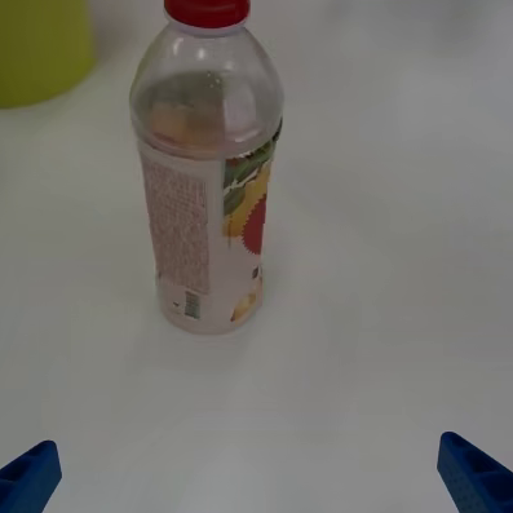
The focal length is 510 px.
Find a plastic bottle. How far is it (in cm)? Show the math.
Pixel: (207, 115)
Edges: (135, 128), (279, 128)
Span in pixels = 279 − 135 = 144 px
Physical span ≈ 6.2 cm
Distance = focal length × physical span ÷ span in pixels = 510 × 6.2 ÷ 144 = 22.0 cm
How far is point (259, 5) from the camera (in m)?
0.552
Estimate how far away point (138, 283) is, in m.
0.344
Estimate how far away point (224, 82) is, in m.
0.196
